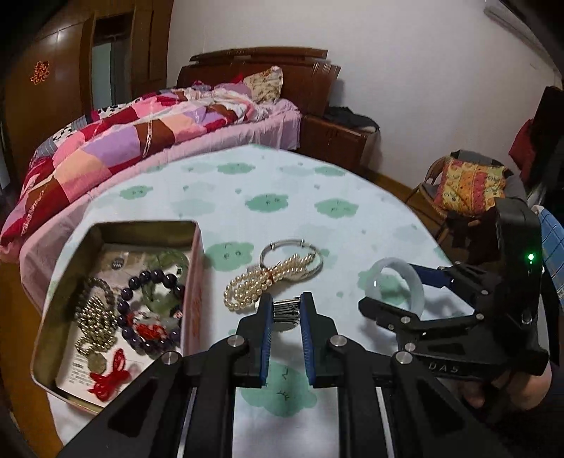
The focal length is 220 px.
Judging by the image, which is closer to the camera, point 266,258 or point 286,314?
point 286,314

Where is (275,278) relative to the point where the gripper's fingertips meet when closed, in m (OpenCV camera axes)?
(-0.008, 0.000, 0.078)

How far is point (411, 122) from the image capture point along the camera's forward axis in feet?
4.34

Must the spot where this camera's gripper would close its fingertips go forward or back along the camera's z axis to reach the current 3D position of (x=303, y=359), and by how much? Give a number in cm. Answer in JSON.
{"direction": "forward", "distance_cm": 3.6}

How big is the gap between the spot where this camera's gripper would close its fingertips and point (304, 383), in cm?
8.4

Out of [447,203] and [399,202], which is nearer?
[399,202]

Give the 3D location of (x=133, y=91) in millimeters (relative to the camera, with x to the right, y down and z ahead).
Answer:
(-2113, -2126, 1911)

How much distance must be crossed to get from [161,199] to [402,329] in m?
0.35

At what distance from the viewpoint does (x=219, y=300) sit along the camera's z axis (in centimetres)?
20.1

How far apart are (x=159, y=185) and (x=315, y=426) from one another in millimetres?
397

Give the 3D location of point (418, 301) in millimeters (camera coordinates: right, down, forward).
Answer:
(137, 59, 185)

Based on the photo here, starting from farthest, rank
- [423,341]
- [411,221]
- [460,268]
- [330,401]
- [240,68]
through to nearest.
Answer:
1. [240,68]
2. [411,221]
3. [460,268]
4. [330,401]
5. [423,341]

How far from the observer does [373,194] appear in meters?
0.36

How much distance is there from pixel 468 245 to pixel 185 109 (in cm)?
161.0

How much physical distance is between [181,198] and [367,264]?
11.18 inches

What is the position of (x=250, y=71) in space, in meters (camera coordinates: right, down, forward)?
(-0.314, -1.570, 1.514)

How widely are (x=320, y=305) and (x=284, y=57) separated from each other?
203.7 centimetres

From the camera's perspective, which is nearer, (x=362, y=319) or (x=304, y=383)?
(x=304, y=383)

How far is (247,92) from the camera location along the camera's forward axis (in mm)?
1356

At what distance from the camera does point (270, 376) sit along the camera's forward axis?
152 mm

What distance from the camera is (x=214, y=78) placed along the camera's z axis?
1706 mm

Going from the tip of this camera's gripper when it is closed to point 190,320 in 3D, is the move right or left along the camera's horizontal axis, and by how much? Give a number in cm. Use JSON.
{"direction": "left", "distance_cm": 7.1}

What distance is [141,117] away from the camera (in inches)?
32.18

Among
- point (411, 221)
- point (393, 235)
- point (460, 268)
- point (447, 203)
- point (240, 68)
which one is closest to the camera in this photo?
point (460, 268)

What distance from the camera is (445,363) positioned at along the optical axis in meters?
0.09

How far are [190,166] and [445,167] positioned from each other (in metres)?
1.23

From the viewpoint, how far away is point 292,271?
22.7cm
